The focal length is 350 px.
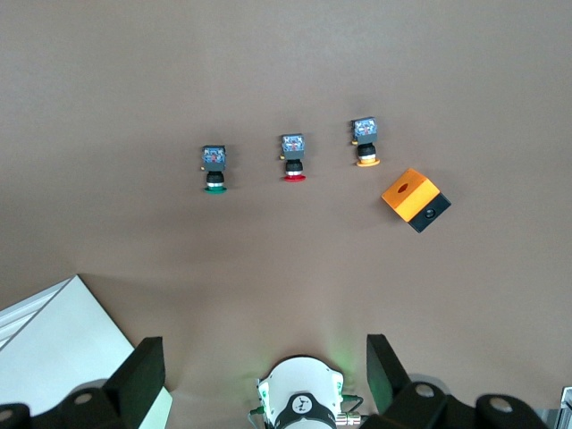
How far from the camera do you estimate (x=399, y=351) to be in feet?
2.513

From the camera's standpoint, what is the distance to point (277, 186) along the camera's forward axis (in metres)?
0.613

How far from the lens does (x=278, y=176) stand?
0.607 meters

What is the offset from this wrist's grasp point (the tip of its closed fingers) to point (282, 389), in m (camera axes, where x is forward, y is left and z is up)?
(0.540, 0.000, -0.295)

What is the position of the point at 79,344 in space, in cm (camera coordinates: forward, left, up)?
(58.5, 35.5, -22.0)

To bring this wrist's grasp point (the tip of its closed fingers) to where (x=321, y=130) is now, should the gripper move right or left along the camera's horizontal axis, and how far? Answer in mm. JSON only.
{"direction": "right", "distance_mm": 67}

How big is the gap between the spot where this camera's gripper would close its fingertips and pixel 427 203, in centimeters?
46.5

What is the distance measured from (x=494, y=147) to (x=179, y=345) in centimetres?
72.6

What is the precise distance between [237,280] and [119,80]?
1.317 feet

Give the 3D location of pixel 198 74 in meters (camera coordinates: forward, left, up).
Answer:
(0.540, 0.140, 0.222)

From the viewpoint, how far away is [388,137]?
1.935ft

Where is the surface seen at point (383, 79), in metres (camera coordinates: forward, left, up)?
(0.555, -0.154, 0.221)

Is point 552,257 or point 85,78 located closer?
point 85,78

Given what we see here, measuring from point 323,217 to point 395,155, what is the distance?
0.550 feet

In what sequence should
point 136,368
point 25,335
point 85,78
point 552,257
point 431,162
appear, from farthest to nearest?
point 552,257 > point 431,162 > point 85,78 > point 25,335 > point 136,368

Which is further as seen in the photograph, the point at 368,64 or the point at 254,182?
the point at 254,182

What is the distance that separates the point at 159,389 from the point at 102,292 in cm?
61.4

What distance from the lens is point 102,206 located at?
610mm

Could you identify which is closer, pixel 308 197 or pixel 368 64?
pixel 368 64

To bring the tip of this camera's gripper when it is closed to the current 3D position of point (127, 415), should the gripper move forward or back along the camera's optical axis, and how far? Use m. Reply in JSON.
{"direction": "back", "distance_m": 0.046}

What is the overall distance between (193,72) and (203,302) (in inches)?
16.84

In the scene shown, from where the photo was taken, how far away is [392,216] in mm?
645

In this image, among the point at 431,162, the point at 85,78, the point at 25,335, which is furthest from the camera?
the point at 431,162

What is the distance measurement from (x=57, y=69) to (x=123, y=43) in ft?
0.368

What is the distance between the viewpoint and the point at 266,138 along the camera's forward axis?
1.908ft

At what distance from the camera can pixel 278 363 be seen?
0.761 meters

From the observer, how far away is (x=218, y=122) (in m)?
0.569
